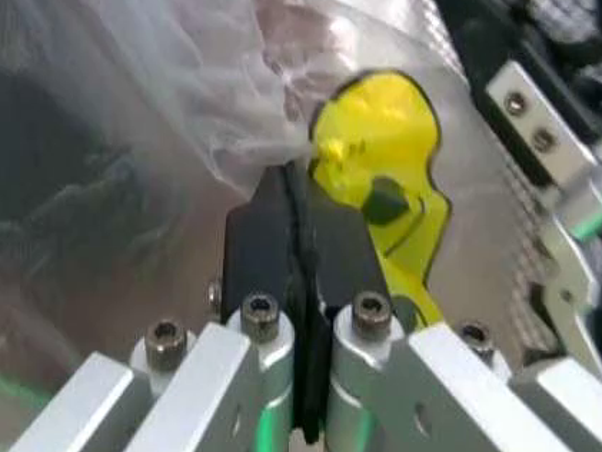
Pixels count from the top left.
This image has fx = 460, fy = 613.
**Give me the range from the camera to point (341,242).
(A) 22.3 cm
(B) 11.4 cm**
B

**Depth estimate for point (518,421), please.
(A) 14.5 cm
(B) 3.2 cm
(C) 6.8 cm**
C

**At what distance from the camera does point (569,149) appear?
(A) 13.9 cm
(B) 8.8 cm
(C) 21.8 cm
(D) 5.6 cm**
A

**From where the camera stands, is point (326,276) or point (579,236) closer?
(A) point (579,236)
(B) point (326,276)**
B

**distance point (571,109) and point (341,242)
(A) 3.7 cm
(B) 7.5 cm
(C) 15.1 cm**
B

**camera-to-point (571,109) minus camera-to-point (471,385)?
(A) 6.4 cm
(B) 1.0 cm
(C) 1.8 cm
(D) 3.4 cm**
A

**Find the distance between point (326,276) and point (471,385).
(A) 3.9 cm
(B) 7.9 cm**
A

